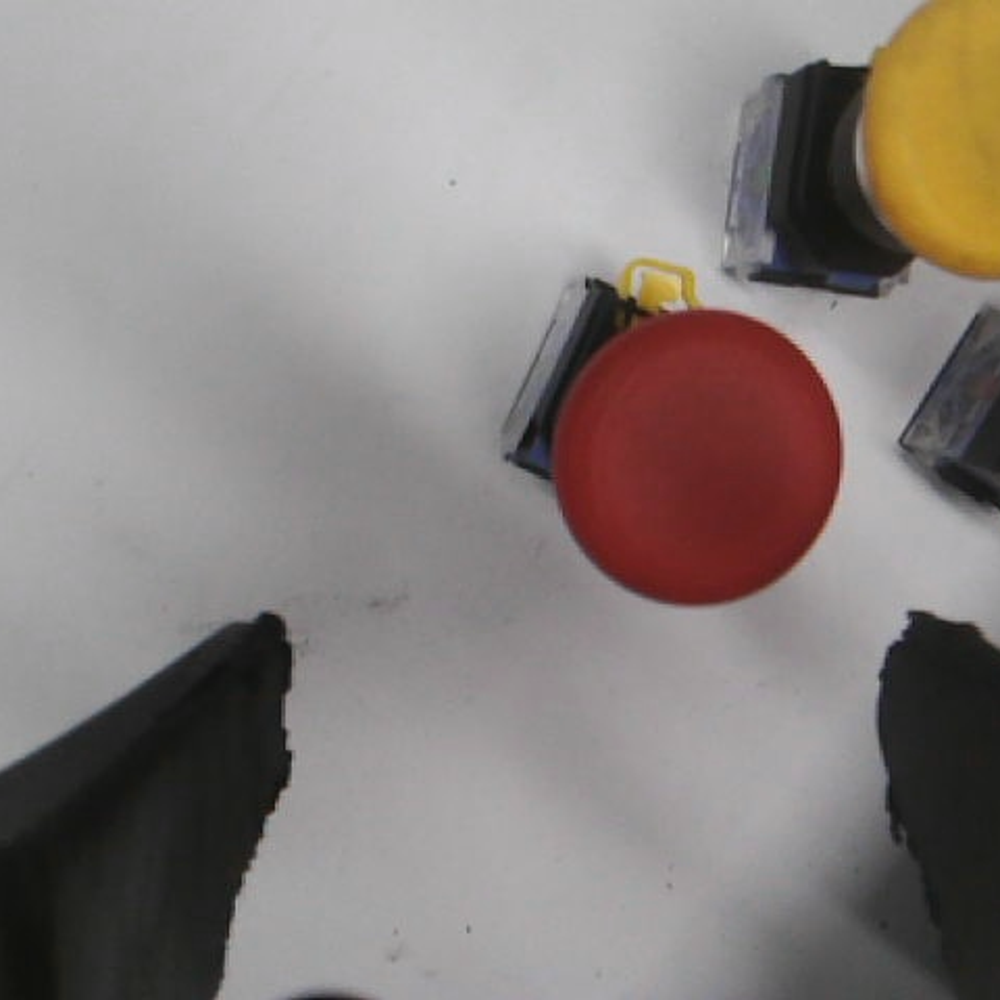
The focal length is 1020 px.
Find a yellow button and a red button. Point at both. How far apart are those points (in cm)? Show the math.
Yellow button: at (998, 130), depth: about 13.4 cm
Red button: at (696, 486), depth: about 13.1 cm
Offset across the image: about 6.1 cm
Depth offset = 13.4 - 13.1 = 0.3 cm
Total distance = sqrt(offset across the image^2 + depth offset^2) = sqrt(6.1^2 + 0.3^2) = 6.1 cm
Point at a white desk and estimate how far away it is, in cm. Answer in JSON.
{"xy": [240, 313], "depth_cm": 19.0}
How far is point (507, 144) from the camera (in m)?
0.196
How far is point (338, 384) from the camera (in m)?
0.195
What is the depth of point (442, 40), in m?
0.192
